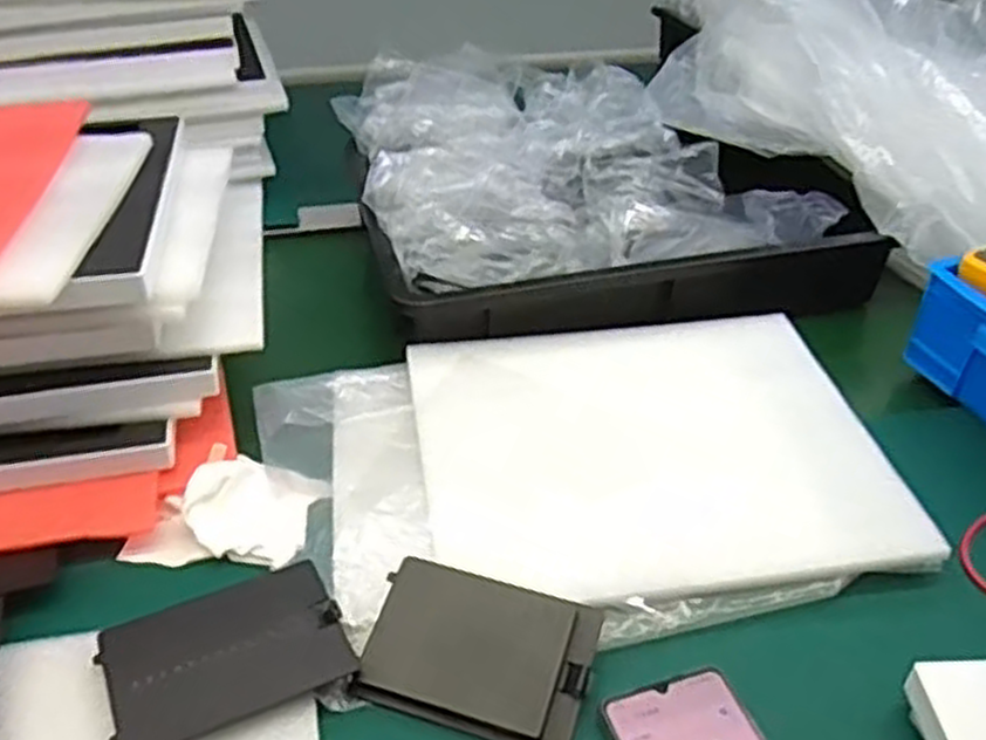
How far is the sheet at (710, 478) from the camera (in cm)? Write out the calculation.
Edges: (434, 556), (929, 515)
Real span ≈ 33.1 cm
Span in the image = √((929 − 434)² + (556 − 515)²) = 497 px
Focal length ≈ 930 px
Depth = focal length × real span ÷ span in the image = 930 × 33.1 ÷ 497 = 61.9 cm
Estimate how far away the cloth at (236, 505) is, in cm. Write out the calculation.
Edges: (117, 560), (329, 484)
Real span ≈ 14.0 cm
Span in the image = √((329 − 117)² + (560 − 484)²) = 225 px
Depth = focal length × real span ÷ span in the image = 930 × 14.0 ÷ 225 = 57.9 cm
